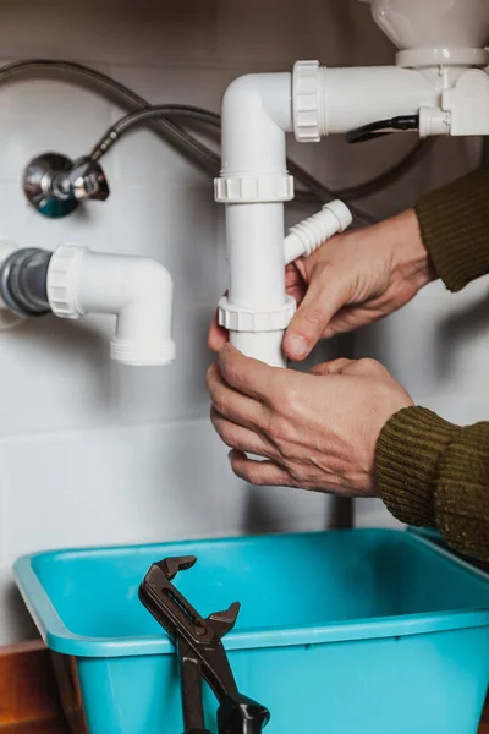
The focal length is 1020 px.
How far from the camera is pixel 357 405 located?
707 millimetres

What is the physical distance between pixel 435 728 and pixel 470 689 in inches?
1.5

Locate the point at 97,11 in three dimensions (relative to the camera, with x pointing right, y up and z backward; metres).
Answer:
(-0.13, 0.31, -0.90)

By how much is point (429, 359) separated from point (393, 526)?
7.2 inches

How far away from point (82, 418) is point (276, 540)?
213 mm

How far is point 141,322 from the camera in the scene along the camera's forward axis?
2.51 feet

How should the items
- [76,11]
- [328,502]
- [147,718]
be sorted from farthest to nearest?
[328,502] → [76,11] → [147,718]

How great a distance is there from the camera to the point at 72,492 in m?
0.96

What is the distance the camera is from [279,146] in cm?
75

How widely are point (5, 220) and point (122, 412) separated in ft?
0.69

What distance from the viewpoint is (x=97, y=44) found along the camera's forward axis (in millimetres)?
900

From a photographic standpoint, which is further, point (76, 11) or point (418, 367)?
point (418, 367)

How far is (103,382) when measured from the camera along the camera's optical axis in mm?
958

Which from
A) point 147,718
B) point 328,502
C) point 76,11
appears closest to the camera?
point 147,718

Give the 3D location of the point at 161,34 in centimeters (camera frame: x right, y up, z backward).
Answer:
(-7, 30, -92)

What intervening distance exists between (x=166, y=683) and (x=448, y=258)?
419 millimetres

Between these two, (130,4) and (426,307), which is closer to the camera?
(130,4)

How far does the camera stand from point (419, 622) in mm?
708

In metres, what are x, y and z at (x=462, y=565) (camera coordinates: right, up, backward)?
(0.18, -0.16, -0.84)

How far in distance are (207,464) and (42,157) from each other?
334 millimetres

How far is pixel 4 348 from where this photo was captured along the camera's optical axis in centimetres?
91

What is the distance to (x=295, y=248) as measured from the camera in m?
0.79
